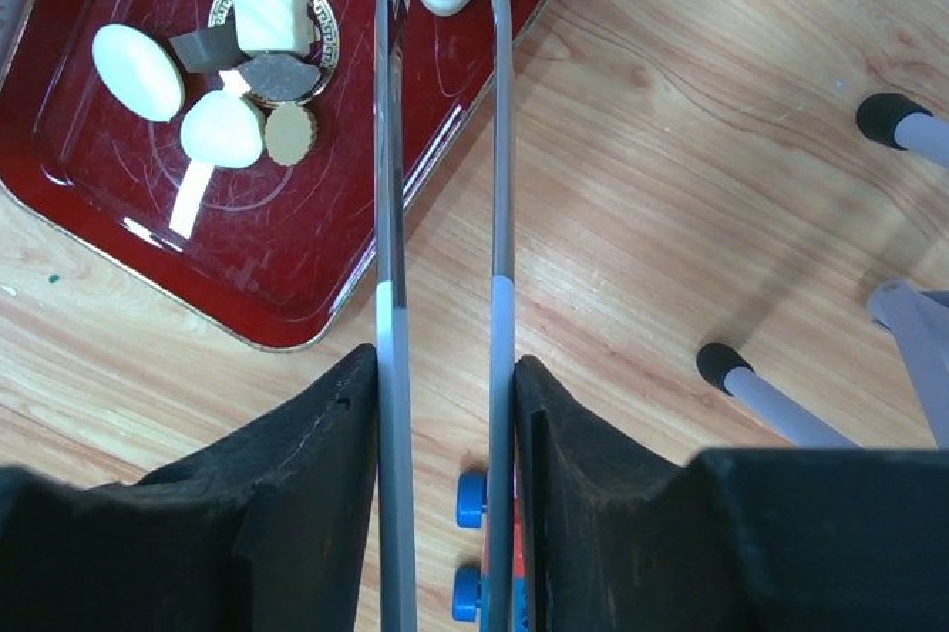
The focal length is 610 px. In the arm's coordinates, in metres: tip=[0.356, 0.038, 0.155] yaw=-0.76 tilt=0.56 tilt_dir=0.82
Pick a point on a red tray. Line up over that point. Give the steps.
Red tray: at (265, 268)
Where the gripper would land: (463, 231)
Error right in the image ≈ -0.094 m
Error up in the image ≈ -0.017 m
Image right, in the arm's axes = (cos(yaw), sin(yaw)) = (cos(-0.76), sin(-0.76)) = (0.725, -0.689)
Image up, in the arm's axes = (-sin(yaw), cos(yaw)) = (0.689, 0.725)
Move = error right × image right + error up × image up = -0.094 × (0.725, -0.689) + (-0.017) × (0.689, 0.725) = (-0.080, 0.052) m
New position = tip + move = (0.356, 0.038) + (-0.080, 0.052) = (0.276, 0.090) m
Distance to move = √((-0.080)² + 0.052²) = 0.095 m
Lined up to begin with (within 0.02 m)? 0.095 ≥ 0.02, so no
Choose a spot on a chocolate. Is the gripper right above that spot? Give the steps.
Chocolate: at (207, 47)
Where the gripper would land: (463, 231)
Error right in the image ≈ -0.101 m
Error up in the image ≈ 0.080 m
Image right, in the arm's axes = (cos(yaw), sin(yaw)) = (cos(-0.76), sin(-0.76)) = (0.725, -0.689)
Image up, in the arm's axes = (-sin(yaw), cos(yaw)) = (0.689, 0.725)
Move = error right × image right + error up × image up = -0.101 × (0.725, -0.689) + 0.080 × (0.689, 0.725) = (-0.018, 0.128) m
New position = tip + move = (0.356, 0.038) + (-0.018, 0.128) = (0.338, 0.166) m
Distance to move = √((-0.018)² + 0.128²) = 0.129 m
Lined up (within 0.02 m)? 0.129 ≥ 0.02, so no
